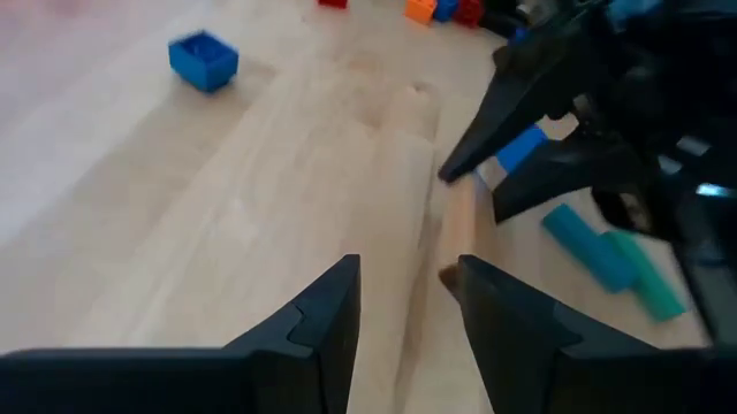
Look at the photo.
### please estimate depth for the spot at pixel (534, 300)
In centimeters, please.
7.4 cm

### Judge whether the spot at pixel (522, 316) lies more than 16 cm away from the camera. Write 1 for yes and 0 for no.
0

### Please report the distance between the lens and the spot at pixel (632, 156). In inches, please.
6.5 in

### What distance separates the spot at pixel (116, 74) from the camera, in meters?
0.243 m

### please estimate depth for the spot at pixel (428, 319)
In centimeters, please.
21.1 cm

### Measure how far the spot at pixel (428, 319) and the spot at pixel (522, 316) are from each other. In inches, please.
5.9 in

